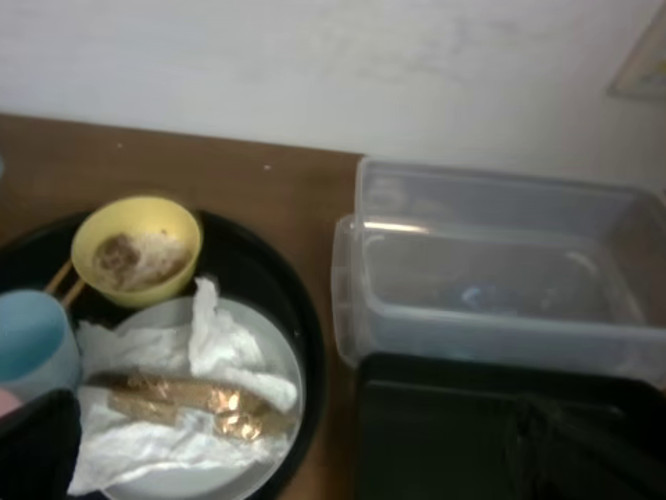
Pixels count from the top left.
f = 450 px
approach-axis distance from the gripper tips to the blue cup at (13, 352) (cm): 22
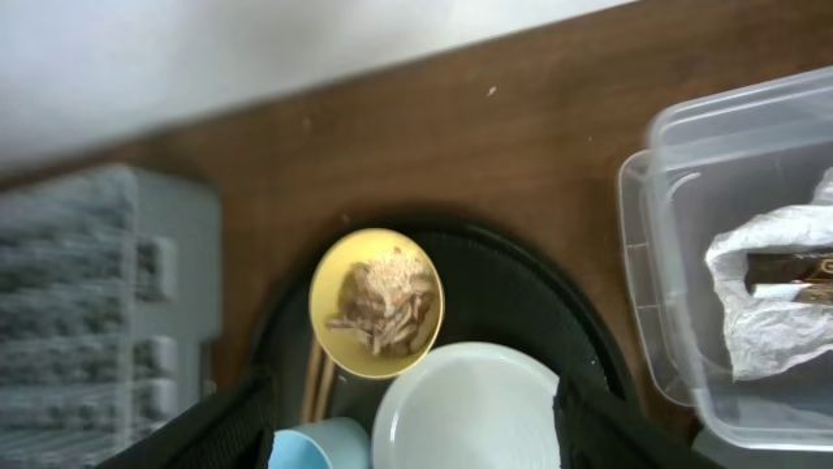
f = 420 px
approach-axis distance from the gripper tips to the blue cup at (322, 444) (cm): 15
